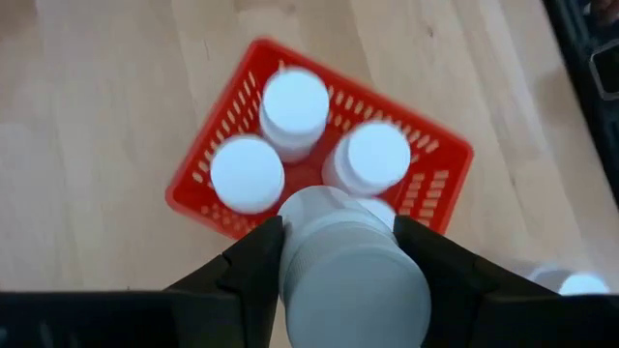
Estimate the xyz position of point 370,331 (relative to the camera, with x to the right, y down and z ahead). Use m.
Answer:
(0.014, 0.038, 0.076)

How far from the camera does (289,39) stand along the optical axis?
0.863 ft

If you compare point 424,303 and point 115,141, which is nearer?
point 424,303

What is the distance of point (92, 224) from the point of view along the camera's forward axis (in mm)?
223

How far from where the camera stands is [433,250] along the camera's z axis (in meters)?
0.078

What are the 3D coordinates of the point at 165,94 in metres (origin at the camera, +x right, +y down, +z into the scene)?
(-0.115, -0.065, 0.244)

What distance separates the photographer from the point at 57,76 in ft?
0.775

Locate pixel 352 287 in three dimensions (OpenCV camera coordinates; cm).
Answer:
(0.9, 2.6, 7.4)

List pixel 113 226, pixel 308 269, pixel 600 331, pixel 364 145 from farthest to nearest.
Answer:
pixel 113 226
pixel 364 145
pixel 308 269
pixel 600 331

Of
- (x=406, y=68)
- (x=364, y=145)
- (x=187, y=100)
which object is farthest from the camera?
(x=406, y=68)

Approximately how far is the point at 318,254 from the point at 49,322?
49 millimetres

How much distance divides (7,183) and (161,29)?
15.9cm

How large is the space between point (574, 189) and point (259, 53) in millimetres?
291

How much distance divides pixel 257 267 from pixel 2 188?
0.256 meters

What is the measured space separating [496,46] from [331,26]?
0.156 meters

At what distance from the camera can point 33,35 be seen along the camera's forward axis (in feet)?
0.783

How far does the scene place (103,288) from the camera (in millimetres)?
217

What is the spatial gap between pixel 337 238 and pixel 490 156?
244mm

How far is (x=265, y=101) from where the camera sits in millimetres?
175

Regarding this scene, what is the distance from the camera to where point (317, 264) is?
0.234 ft

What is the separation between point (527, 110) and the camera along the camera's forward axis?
28.2cm

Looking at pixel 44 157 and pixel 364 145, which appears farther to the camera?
pixel 44 157

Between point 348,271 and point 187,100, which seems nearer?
point 348,271
